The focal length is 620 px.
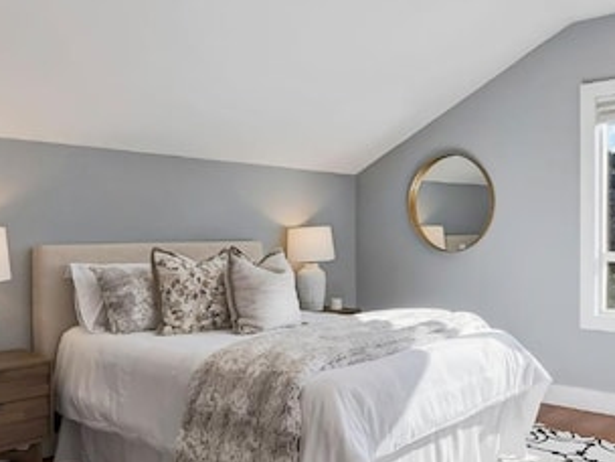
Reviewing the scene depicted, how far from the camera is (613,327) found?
4003mm

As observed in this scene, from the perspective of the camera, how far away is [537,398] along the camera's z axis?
310 cm

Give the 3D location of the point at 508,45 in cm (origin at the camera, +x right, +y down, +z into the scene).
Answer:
(141, -129, 426)

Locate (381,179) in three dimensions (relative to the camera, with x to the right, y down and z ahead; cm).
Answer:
(65, -45, 537)

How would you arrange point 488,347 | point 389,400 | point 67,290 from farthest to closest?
point 67,290 → point 488,347 → point 389,400

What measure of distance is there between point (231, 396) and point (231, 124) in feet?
7.38

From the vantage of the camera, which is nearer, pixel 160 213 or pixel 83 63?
pixel 83 63

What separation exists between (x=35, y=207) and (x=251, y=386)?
1903 millimetres

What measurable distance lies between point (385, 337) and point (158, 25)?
1.86 m

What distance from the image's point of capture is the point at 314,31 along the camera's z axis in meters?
3.56

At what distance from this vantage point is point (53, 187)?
11.8 feet

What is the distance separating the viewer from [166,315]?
328cm

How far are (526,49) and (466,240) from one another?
147 cm

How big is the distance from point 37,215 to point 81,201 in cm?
28

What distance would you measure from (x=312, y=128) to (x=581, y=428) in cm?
270

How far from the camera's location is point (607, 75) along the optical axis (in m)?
4.04

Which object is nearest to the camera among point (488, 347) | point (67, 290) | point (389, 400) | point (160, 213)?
point (389, 400)

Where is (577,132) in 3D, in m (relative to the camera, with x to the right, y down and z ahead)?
(1.86, -0.67, 4.16)

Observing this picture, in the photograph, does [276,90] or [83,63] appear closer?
[83,63]

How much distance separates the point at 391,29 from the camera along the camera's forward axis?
377 cm

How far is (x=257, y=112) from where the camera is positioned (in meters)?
4.13

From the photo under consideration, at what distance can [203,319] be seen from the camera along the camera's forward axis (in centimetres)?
334

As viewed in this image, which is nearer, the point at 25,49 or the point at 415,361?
the point at 415,361
